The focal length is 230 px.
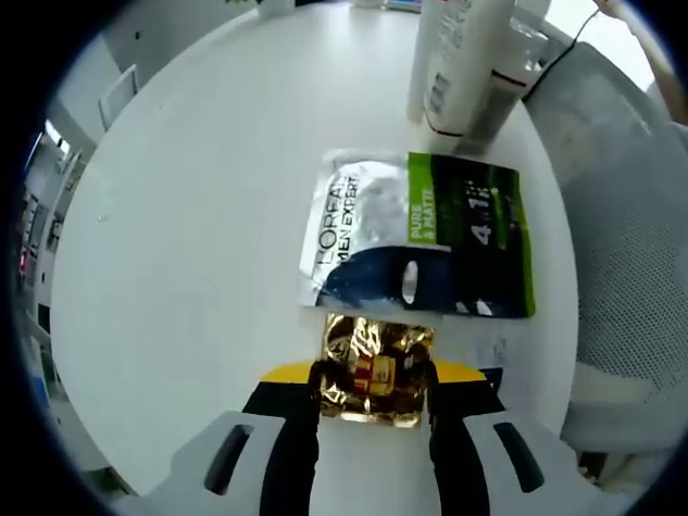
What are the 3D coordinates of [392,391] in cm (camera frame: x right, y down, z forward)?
(2.4, 7.0, 10.4)

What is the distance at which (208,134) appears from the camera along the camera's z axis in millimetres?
198

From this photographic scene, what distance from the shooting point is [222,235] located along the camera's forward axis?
0.15 metres

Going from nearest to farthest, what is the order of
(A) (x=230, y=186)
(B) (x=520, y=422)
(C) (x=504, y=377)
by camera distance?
(B) (x=520, y=422) → (C) (x=504, y=377) → (A) (x=230, y=186)

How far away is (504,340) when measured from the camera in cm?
11.3

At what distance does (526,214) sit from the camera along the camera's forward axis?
13.5cm

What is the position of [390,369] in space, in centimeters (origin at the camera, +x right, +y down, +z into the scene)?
(2.3, 5.8, 10.8)

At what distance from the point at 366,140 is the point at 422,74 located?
72 mm

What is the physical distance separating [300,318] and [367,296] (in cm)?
4.2

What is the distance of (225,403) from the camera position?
4.71 inches

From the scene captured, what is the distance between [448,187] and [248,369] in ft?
0.59

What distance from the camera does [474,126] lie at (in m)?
0.12

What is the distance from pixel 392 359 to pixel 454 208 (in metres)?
0.10

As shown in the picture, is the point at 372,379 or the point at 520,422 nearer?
the point at 520,422

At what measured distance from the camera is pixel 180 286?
0.15 meters

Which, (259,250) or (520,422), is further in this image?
(259,250)

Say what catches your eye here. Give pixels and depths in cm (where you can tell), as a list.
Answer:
- crinkled gold foil sachet (373, 366): 11.0 cm
- grey mesh chair (626, 247)
- white table (191, 214): 16.5 cm

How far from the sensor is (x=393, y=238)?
5.36 inches
